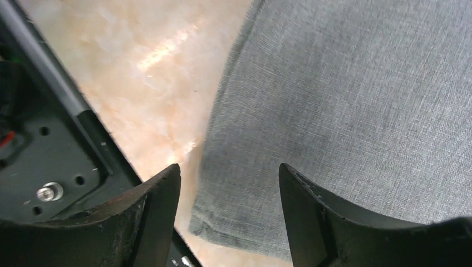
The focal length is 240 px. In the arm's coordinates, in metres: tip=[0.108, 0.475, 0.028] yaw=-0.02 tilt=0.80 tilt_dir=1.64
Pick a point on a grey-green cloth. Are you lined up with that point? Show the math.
Grey-green cloth: at (343, 102)
Where the gripper would land if lowered vertically: (231, 164)
Gap right in the image ≈ 0.070 m
Gap up in the image ≈ 0.041 m
Image right, in the arm's axes = (cos(yaw), sin(yaw)) = (cos(-0.02), sin(-0.02)) = (1.000, -0.020)
Image up, in the arm's axes = (-sin(yaw), cos(yaw)) = (0.020, 1.000)
Move = gap right · image right + gap up · image up = 0.070 · (1.000, -0.020) + 0.041 · (0.020, 1.000) = (0.071, 0.040) m
Goal = tip + move = (0.108, 0.475) + (0.071, 0.040) = (0.179, 0.515) m
Length of the move = √(0.071² + 0.040²) = 0.081 m
Lined up (within 0.02 m)? 0.081 ≥ 0.02, so no
